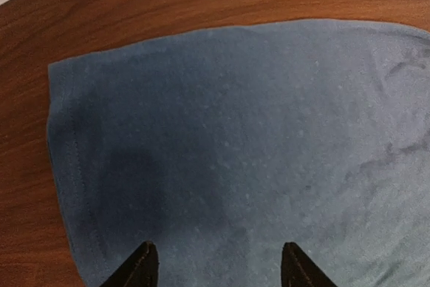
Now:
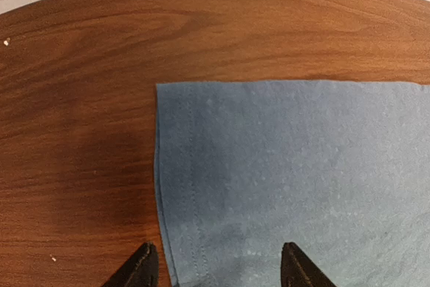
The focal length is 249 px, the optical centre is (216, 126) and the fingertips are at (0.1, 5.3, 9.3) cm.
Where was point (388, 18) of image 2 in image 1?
out of view
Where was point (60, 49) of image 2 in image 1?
out of view
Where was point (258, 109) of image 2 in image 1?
[130, 67]
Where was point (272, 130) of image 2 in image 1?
[145, 84]
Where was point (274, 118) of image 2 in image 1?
[146, 73]
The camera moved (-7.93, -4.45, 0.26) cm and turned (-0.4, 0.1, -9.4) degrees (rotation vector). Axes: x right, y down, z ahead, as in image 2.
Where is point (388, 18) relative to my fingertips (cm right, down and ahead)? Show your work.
Same point in image 1: out of view, so can't triangulate
Estimated depth ≈ 18.9 cm
Right of the camera ≈ 17.0 cm
Down from the camera ≈ -10.7 cm
From the fingertips = (right, down, depth) - fingertips = (17.0, -10.7, 18.9) - (0.1, 5.3, 9.3) = (16.9, -16.0, 9.6) cm
Between the fingers? no
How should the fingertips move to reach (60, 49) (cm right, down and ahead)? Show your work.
Same point in image 1: out of view, so can't triangulate
Estimated depth ≈ 14.1 cm
Right of the camera ≈ -10.6 cm
Down from the camera ≈ -5.2 cm
From the fingertips = (right, down, depth) - fingertips = (-10.6, -5.2, 14.1) - (0.1, 5.3, 9.3) = (-10.7, -10.5, 4.8) cm
Between the fingers? no
